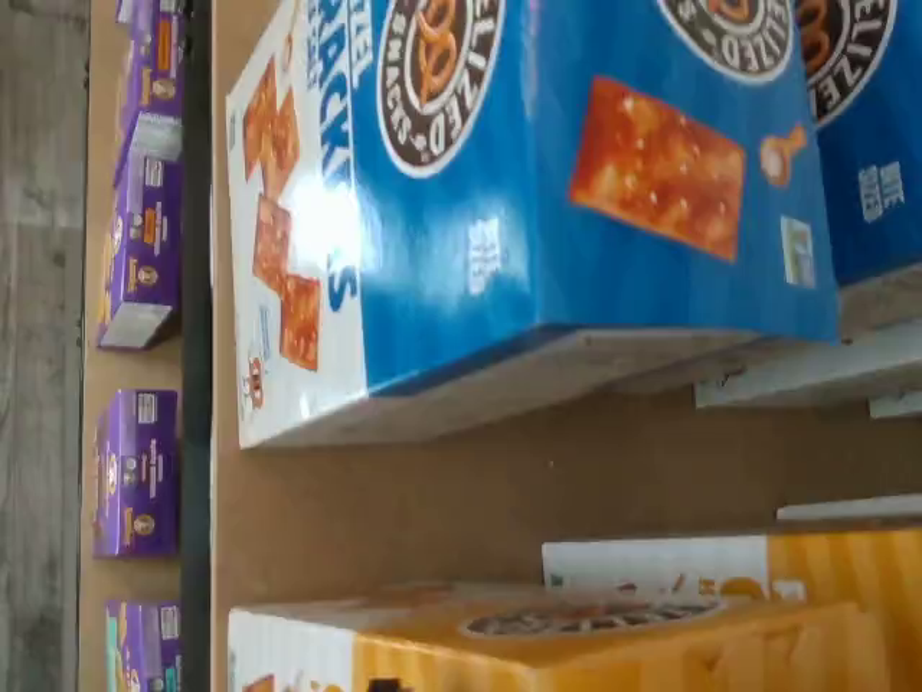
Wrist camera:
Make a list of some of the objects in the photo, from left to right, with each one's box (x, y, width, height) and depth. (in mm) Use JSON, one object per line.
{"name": "purple box", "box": [94, 389, 85, 167], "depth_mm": 730}
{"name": "purple box", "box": [97, 156, 86, 193], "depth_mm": 766}
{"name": "purple box", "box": [105, 601, 77, 91], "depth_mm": 706}
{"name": "purple box", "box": [114, 0, 70, 180], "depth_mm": 797}
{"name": "blue snack box", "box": [226, 0, 611, 445], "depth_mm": 174}
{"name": "yellow snack box", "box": [543, 528, 379, 163], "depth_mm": 226}
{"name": "blue snack box", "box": [797, 0, 125, 285], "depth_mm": 235}

